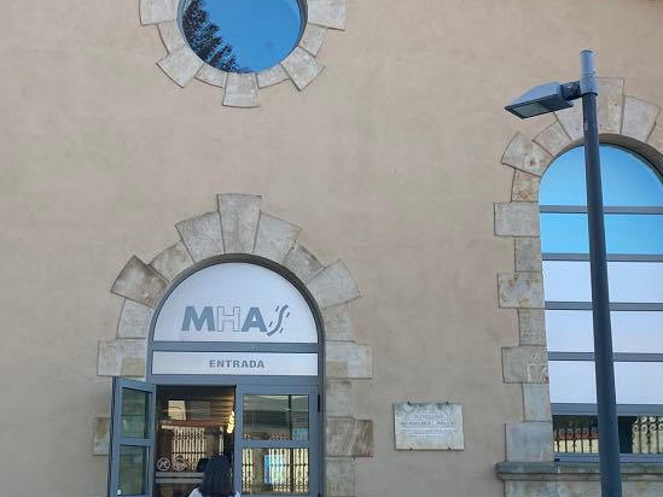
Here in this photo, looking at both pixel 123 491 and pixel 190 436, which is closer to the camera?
pixel 123 491

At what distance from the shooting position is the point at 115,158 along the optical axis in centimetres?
876

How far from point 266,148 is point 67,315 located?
2418mm

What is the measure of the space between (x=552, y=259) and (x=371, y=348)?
2.03m

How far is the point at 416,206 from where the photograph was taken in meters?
8.99

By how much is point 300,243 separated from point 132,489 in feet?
8.74

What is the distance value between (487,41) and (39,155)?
4.53 meters

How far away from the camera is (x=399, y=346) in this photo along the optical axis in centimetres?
868

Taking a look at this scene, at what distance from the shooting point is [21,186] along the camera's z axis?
8.59 m

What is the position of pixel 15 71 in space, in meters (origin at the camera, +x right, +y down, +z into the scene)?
(-3.03, -1.70, 8.82)

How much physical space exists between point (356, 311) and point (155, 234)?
200 centimetres

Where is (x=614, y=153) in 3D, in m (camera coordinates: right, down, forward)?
(2.81, -0.95, 9.59)

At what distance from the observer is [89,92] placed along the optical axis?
29.1 feet

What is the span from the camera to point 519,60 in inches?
372

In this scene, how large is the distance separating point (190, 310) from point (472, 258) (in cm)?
270

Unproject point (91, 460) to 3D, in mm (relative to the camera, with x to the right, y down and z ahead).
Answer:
(-2108, 1860, 8147)

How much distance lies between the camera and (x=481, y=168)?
915cm

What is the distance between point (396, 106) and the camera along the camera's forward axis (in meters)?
9.20

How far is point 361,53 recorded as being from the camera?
30.4 ft

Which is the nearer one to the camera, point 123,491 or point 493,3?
point 123,491
